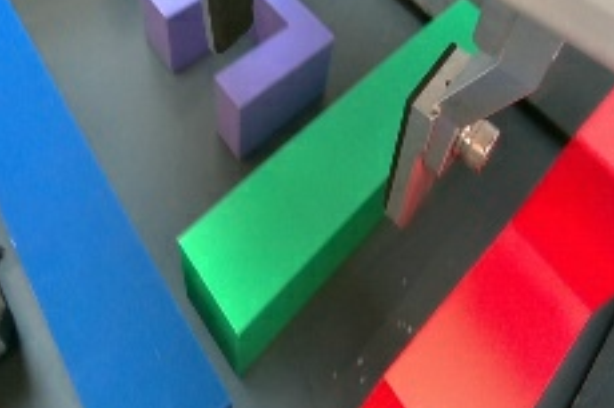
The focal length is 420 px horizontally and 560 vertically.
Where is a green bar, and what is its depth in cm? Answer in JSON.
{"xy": [262, 249], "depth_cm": 15.9}
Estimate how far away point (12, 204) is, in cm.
15.7
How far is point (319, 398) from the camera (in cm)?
17.3
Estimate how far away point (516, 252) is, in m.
0.13
